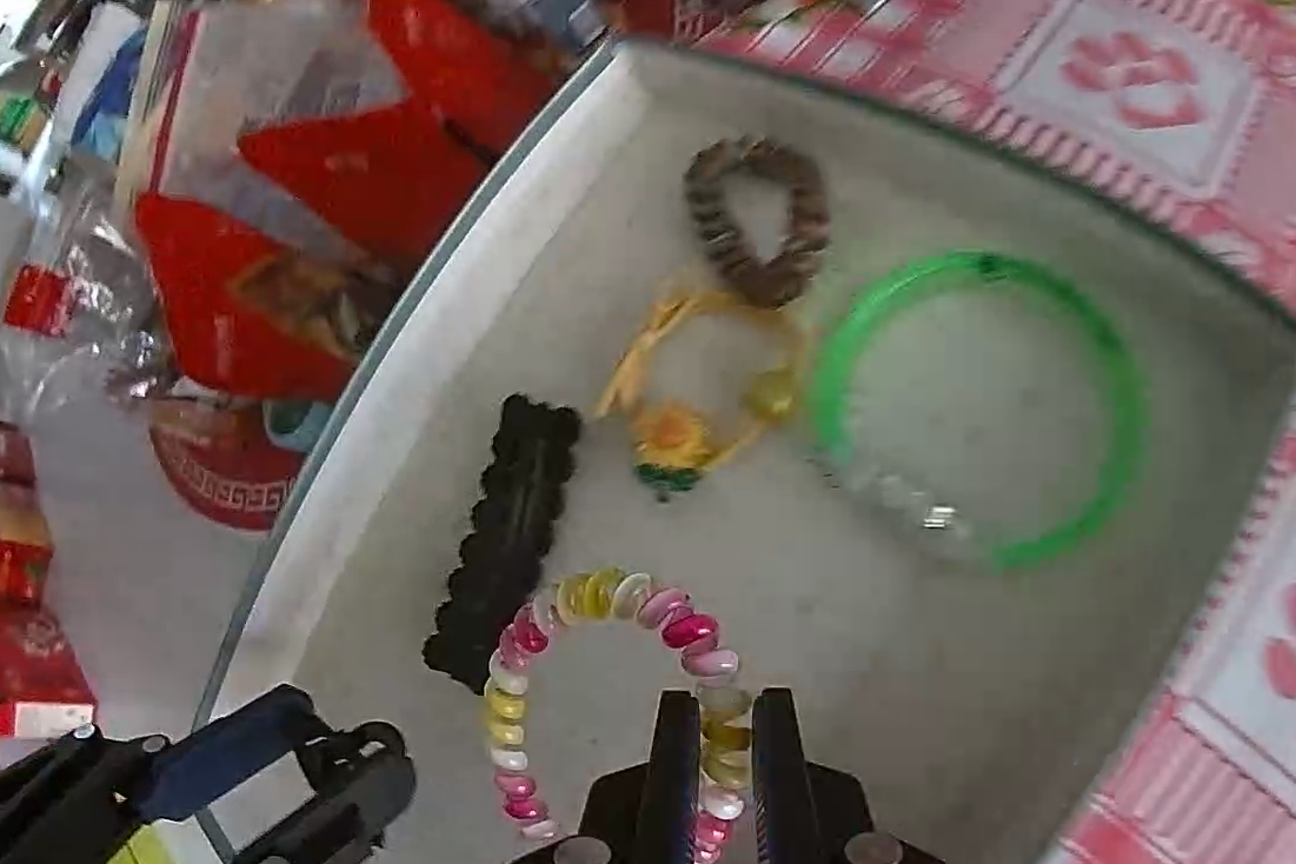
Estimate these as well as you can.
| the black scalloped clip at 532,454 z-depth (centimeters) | 18.5 |
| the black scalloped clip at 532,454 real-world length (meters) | 0.077 |
